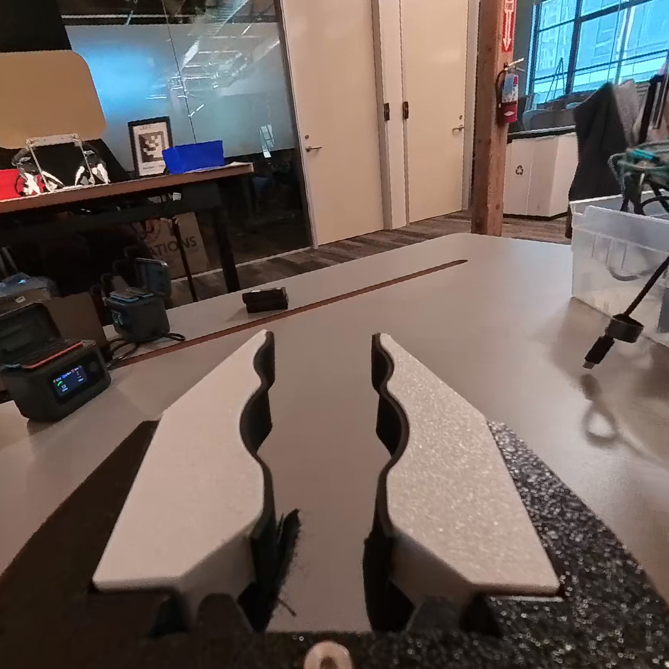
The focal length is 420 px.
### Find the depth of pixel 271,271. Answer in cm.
380 cm.

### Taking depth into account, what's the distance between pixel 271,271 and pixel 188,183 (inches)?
84 in.

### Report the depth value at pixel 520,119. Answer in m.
4.97 m.

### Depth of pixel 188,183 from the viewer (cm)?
165 cm.

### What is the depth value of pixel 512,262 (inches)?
26 in.

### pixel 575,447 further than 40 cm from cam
Nope.

